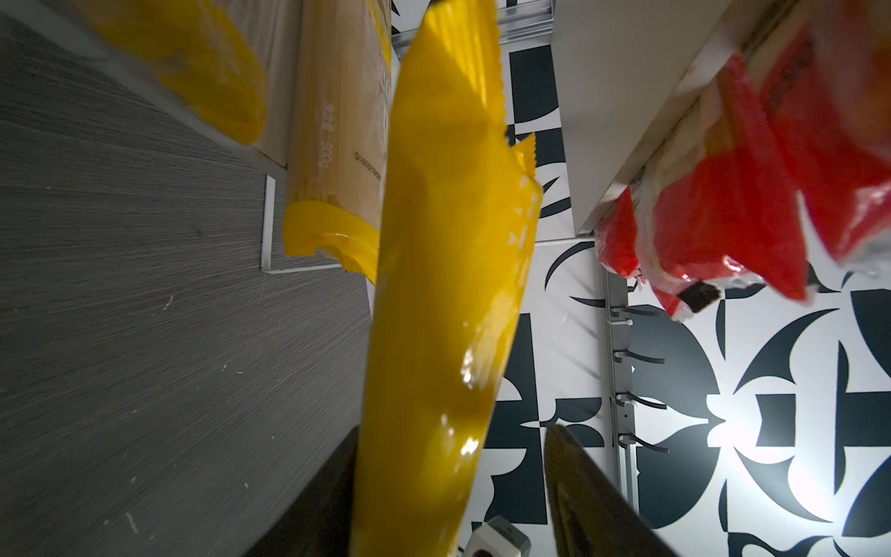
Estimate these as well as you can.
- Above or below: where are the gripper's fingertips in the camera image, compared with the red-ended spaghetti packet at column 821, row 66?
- below
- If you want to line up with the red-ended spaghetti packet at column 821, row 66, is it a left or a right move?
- right
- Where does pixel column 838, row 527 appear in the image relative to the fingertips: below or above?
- below
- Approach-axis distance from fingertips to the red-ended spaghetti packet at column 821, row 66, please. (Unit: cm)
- 1.7 cm
